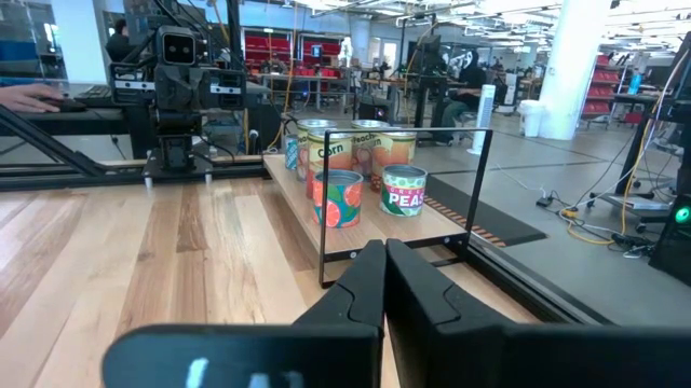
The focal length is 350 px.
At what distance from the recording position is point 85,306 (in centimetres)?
35.8

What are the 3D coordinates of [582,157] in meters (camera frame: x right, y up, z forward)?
(3.080, 0.500, 4.575)

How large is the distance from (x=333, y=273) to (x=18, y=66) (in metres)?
5.652

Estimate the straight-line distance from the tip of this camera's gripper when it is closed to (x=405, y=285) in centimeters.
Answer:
3.1

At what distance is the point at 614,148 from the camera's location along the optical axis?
475.2cm

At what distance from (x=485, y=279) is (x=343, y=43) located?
15.405ft

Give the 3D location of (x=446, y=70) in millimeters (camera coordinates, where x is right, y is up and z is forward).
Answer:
(1300, 1666, 4638)

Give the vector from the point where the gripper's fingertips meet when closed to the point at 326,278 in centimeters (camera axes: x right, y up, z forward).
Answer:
(-3.7, -8.0, 30.7)

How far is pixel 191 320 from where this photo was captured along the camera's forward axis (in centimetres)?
35.0

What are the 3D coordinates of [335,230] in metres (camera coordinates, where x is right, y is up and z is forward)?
(-0.017, -0.045, 0.457)

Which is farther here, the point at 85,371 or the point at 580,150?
the point at 580,150

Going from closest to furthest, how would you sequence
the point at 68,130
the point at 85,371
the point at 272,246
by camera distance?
the point at 85,371 < the point at 272,246 < the point at 68,130

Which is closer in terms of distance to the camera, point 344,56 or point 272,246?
point 272,246

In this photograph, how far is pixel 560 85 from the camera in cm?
457.3

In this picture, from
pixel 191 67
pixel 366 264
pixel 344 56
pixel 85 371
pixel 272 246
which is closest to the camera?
pixel 366 264

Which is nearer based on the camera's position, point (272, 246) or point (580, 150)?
point (272, 246)

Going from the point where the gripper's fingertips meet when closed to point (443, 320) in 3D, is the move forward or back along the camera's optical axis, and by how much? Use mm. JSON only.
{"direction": "back", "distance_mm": 49}

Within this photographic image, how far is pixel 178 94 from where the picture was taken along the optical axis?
50.5cm

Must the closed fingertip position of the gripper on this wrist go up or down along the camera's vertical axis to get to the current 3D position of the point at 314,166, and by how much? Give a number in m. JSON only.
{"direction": "up", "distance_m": 0.063}

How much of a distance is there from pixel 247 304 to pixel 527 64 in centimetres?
584.9

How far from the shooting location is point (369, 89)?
4.797 metres

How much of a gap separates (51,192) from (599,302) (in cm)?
228.8

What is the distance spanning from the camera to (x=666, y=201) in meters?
2.951

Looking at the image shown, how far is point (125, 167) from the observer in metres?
0.736

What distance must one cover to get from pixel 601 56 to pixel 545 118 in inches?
43.60

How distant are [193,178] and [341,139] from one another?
1.189ft

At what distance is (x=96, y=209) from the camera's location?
566mm
